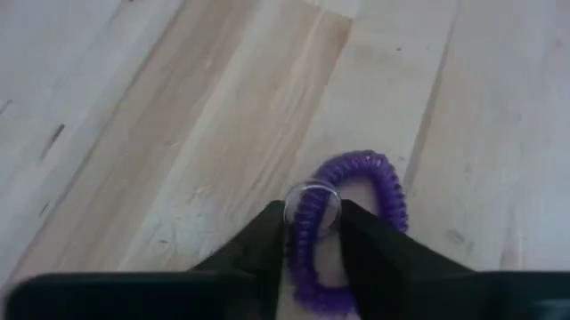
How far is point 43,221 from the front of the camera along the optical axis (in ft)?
0.32

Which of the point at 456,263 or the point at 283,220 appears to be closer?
the point at 456,263

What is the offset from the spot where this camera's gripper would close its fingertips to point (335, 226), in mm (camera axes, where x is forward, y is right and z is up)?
(-8, 7, -3)

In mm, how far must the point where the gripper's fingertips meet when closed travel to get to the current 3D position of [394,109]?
50

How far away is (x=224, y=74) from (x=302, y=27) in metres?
0.04

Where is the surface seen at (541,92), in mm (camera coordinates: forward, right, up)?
(114, 102, 28)

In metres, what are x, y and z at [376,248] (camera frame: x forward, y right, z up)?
(0.070, 0.022, -0.021)

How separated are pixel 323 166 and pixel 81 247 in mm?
87

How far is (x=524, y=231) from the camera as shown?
101 mm

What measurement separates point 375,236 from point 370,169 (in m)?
0.03

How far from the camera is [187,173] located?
10.3 centimetres

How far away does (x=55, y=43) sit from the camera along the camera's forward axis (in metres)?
0.11

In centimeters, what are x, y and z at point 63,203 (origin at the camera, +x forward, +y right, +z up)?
(10.0, -7.8, -1.4)

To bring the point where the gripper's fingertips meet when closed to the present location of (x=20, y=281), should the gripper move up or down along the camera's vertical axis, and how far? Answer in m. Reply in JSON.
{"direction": "down", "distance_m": 0.020}

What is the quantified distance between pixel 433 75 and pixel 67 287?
0.13 meters

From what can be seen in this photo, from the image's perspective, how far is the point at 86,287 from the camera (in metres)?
0.04

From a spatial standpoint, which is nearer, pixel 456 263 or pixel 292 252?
pixel 456 263

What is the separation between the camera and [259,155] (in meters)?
0.10

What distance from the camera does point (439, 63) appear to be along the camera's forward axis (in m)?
0.12

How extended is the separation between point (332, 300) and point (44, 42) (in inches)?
5.79

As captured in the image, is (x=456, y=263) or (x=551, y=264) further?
(x=551, y=264)

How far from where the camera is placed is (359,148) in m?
0.11

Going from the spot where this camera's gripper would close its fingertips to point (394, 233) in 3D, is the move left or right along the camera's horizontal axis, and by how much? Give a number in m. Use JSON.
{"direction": "right", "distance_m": 0.019}

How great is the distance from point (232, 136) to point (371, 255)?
0.207ft

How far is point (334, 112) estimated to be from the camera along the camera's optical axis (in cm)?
11.0
